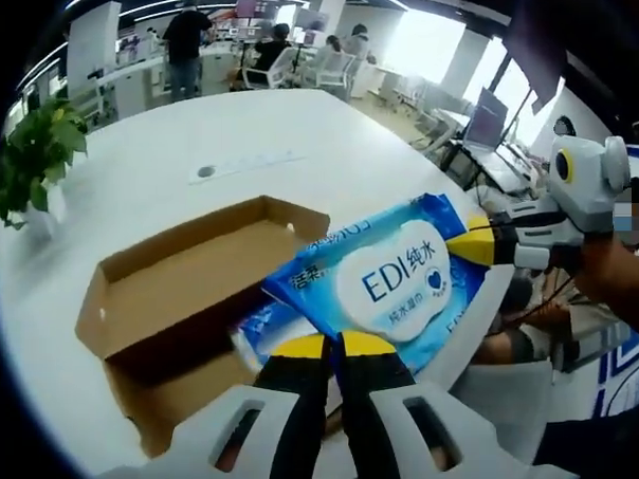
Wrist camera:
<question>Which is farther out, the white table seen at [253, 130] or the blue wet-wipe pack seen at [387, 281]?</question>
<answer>The white table</answer>
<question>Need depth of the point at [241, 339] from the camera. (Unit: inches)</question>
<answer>8.6 inches</answer>
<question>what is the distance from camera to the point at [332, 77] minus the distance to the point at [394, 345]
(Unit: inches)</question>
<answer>89.5 inches</answer>
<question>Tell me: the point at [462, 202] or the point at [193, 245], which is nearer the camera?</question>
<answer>The point at [193, 245]</answer>
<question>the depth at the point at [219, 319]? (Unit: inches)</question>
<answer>8.4 inches</answer>
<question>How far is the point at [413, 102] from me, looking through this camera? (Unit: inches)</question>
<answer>138.8 inches</answer>
